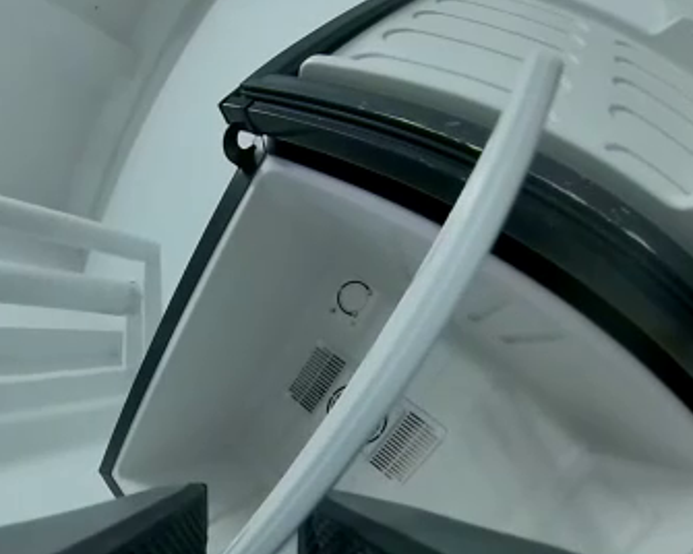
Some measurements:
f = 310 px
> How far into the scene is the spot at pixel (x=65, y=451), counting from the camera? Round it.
52cm
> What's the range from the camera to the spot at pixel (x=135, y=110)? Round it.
127cm
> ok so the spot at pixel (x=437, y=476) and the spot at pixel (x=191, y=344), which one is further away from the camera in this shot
the spot at pixel (x=437, y=476)
